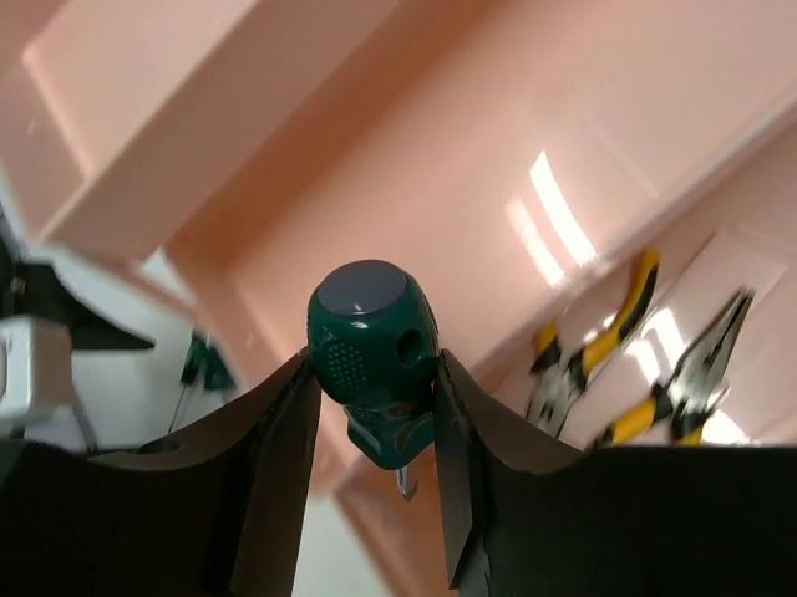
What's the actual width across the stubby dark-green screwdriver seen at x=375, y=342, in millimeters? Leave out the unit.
33
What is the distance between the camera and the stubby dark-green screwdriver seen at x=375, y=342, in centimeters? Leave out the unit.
11.6
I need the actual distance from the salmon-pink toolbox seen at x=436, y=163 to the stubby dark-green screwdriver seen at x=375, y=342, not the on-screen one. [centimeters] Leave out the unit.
14.2
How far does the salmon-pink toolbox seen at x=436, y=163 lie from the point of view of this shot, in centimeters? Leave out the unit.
23.3
